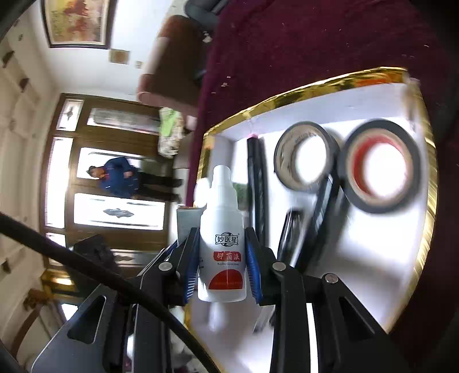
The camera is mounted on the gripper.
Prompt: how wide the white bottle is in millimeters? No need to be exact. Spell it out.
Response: Twenty-six millimetres

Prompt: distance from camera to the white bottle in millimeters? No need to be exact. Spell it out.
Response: Ninety-eight millimetres

